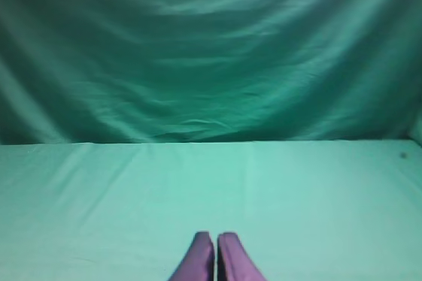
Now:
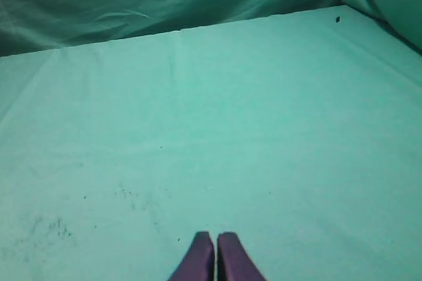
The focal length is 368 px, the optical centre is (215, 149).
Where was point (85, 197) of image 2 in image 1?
out of view
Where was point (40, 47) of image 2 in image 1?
[131, 139]
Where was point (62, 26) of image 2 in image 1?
[152, 125]
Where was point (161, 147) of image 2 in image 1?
hidden
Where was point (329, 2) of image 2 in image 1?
[396, 134]
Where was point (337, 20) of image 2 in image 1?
[401, 155]
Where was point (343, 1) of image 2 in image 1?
[409, 136]
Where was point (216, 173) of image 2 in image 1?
out of view
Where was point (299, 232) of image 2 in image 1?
out of view
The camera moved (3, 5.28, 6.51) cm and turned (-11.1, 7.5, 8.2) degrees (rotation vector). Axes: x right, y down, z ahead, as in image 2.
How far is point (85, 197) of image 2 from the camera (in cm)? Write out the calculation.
Same point in image 1: out of view, so can't triangulate
Depth by eye ≈ 35.2 cm
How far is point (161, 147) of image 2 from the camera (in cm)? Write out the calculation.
Same point in image 1: hidden, so can't triangulate
Depth by eye ≈ 39.6 cm
